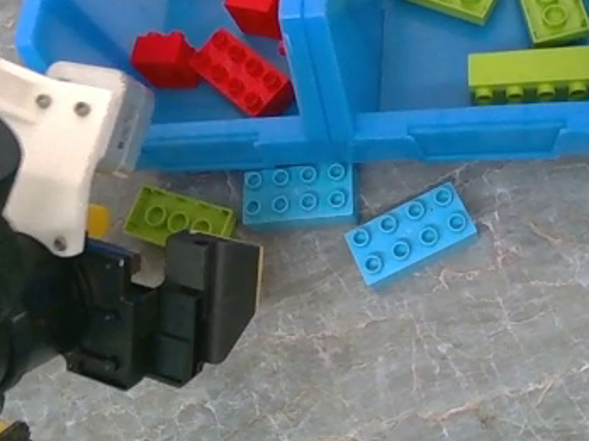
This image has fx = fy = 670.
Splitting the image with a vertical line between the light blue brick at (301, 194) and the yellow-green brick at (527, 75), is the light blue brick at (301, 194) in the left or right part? left
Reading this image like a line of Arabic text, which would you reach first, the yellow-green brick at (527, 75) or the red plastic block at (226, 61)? the yellow-green brick
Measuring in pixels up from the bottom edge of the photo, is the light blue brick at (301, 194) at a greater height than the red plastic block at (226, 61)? no
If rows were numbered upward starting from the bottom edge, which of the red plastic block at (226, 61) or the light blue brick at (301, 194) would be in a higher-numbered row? the red plastic block
